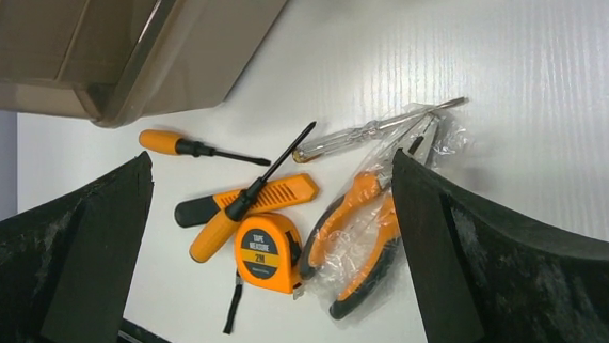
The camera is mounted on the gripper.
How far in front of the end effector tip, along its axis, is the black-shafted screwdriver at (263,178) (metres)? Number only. 0.092
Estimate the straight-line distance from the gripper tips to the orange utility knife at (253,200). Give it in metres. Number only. 0.196
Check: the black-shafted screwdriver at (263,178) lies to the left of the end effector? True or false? true
